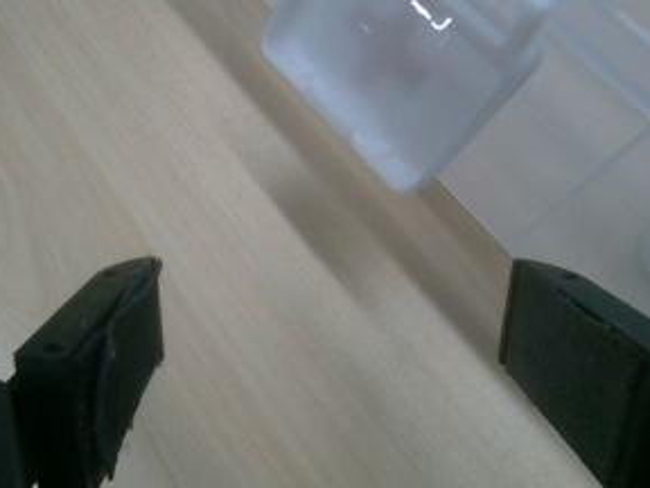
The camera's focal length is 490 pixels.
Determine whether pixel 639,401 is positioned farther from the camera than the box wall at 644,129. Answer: no
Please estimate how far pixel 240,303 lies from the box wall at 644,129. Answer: 17.7 cm
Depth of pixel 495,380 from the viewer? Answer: 17.5 cm
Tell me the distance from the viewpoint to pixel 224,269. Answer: 18.1 cm
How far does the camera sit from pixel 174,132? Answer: 19.9 cm
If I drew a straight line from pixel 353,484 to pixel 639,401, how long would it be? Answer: 11.3 cm
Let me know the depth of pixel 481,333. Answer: 18.0 cm
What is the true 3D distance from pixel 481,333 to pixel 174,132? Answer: 14.3 cm
